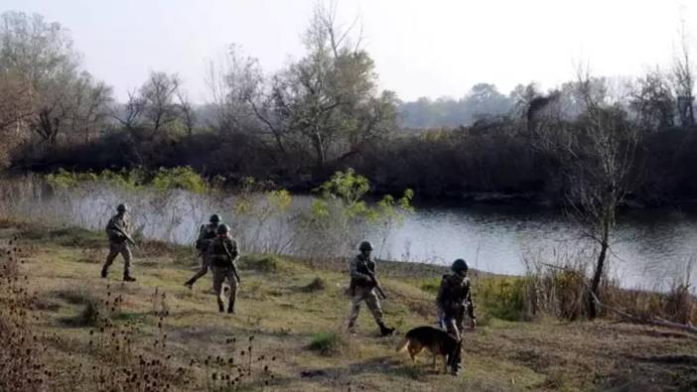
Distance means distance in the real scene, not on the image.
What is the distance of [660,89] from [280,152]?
30.0 metres

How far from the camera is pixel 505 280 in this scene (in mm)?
20875

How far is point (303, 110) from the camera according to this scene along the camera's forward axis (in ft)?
188

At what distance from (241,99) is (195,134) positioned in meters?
7.04

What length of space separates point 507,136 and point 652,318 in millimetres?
52368

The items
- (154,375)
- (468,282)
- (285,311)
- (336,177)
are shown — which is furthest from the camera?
(336,177)

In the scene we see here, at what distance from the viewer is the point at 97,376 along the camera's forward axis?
28.0ft

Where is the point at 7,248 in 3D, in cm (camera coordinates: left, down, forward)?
(965, 149, 2012)

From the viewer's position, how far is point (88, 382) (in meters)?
8.59

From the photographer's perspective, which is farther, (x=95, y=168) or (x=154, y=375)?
(x=95, y=168)

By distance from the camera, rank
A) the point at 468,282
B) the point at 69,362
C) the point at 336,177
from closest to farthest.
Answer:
the point at 69,362 → the point at 468,282 → the point at 336,177

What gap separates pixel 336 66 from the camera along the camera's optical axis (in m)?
58.7

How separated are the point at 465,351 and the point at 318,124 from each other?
149ft

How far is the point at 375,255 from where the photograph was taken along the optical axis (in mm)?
29000

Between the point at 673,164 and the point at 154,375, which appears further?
the point at 673,164

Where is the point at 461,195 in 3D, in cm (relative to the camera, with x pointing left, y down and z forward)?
(-854, -8, 5388)

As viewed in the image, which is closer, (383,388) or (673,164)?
(383,388)

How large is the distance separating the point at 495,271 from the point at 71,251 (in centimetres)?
1515

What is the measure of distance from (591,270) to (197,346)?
39.0 feet

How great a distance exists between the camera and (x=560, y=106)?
5588 centimetres

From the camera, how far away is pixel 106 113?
70.9m

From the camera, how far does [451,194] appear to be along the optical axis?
5438 centimetres

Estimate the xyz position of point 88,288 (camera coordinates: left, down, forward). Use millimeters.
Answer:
(5154, 1833, 14117)
